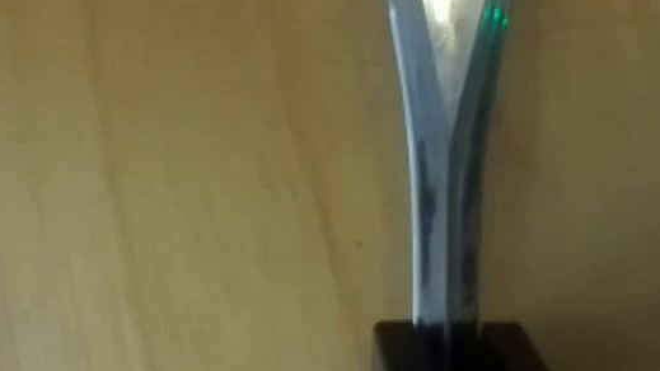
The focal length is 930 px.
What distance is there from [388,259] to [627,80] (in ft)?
0.183

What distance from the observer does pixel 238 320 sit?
20.3cm

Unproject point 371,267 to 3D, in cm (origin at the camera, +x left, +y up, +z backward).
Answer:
(-0.8, -1.7, -19.0)

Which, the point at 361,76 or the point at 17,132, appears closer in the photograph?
the point at 361,76

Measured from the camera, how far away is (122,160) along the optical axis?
0.724 feet

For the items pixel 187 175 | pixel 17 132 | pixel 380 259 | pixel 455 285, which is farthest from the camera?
pixel 17 132

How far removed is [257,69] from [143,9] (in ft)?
0.116

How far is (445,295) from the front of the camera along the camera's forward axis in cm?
16.5

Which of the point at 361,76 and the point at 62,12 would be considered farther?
the point at 62,12

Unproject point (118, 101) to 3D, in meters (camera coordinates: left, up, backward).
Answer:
(0.050, 0.020, -0.222)

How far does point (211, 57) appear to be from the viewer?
0.691 ft

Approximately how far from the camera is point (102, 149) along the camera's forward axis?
224mm

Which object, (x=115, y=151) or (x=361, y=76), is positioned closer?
(x=361, y=76)

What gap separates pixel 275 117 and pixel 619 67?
71mm

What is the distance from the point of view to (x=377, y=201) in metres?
0.190

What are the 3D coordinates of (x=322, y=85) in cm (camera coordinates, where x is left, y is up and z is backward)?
(0.2, 2.1, -19.7)

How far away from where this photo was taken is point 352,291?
191 millimetres

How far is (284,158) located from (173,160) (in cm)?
2.9

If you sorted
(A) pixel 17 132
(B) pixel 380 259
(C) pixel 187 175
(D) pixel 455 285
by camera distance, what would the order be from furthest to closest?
(A) pixel 17 132
(C) pixel 187 175
(B) pixel 380 259
(D) pixel 455 285

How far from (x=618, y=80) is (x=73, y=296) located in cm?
13.5

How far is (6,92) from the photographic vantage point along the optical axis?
0.239m

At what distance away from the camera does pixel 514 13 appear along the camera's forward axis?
18.0cm

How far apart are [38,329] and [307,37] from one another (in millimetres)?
100
